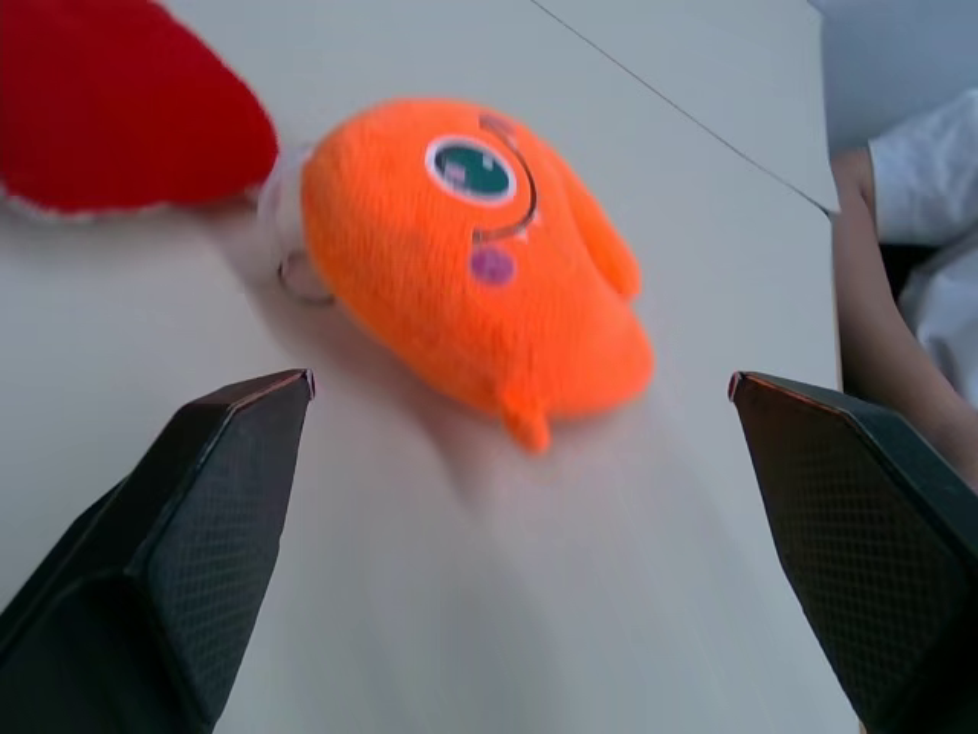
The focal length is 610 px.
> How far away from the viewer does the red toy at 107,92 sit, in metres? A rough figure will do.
Its depth is about 0.14m.
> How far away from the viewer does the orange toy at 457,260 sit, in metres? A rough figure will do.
Its depth is about 0.14m.
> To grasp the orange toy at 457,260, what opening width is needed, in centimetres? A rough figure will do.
roughly 10cm
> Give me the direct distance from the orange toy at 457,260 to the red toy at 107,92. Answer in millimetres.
The distance is about 92mm.
